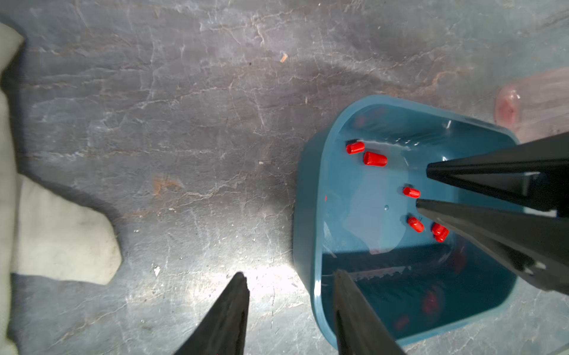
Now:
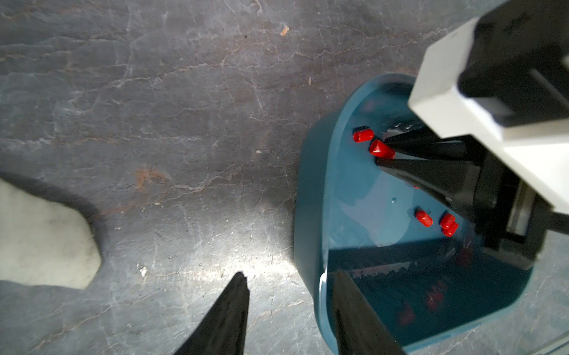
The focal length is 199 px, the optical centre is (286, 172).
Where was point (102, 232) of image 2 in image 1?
[123, 234]
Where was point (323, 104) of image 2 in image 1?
[318, 120]
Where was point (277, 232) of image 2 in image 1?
[278, 237]
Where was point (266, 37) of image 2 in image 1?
[267, 64]
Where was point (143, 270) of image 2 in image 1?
[157, 269]
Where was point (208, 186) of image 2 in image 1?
[216, 193]
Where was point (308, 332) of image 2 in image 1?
[307, 333]
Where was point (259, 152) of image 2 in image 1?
[261, 163]
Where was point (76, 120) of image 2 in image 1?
[105, 136]
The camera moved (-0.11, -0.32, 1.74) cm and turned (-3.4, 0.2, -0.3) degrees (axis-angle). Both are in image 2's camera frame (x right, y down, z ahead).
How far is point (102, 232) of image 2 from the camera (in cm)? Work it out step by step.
In image 1: (123, 234)
Lens distortion: small
Without the rotation = (123, 234) rotated by (3.4, -0.2, 0.3) degrees = (124, 221)
Parallax in x = 124 - 102 = 22 px
Pixels from centre = 124 - 286 = -162 px
Depth = (focal length * move right - pixels from centre * move ahead) / parallax = (199 * (-0.11) - (-162) * 1.74) / 22 = (-21.89 - (-281.88)) / 22 = 259.99 / 22 = 11.8 cm
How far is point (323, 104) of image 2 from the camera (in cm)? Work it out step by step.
In image 1: (318, 120)
Lens distortion: small
Without the rotation = (318, 120) rotated by (3.4, -0.2, 0.3) degrees = (318, 107)
Parallax in x = 318 - 323 = -5 px, too small to triangulate
Estimated depth ~ 16.9 cm
